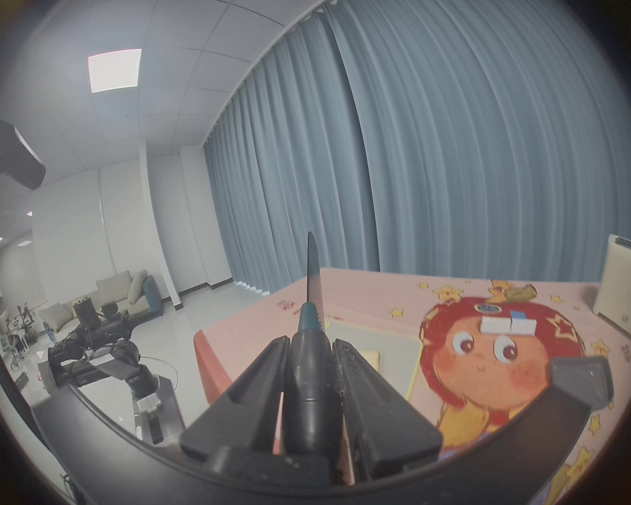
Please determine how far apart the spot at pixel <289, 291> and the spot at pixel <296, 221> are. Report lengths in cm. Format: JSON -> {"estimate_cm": 109}
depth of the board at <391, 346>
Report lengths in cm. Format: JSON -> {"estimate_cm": 28}
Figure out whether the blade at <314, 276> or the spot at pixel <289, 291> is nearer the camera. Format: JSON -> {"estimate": "blade at <314, 276>"}
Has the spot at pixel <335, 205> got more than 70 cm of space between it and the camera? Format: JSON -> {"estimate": true}
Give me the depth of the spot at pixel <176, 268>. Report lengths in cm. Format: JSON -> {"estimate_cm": 279}
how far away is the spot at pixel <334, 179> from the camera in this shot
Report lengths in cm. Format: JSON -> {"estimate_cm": 116}
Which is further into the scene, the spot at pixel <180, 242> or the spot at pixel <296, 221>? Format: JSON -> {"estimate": "spot at pixel <180, 242>"}
